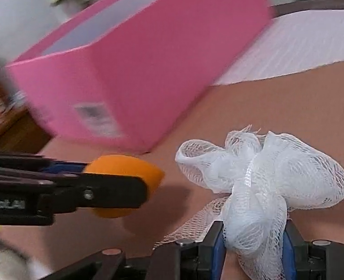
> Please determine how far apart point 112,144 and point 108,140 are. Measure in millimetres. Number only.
5
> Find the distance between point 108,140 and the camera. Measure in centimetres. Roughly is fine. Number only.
30
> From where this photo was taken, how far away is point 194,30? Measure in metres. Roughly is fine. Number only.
0.30
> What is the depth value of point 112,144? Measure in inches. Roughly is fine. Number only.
12
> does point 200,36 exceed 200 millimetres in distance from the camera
Yes.
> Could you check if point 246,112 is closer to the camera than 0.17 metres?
No.
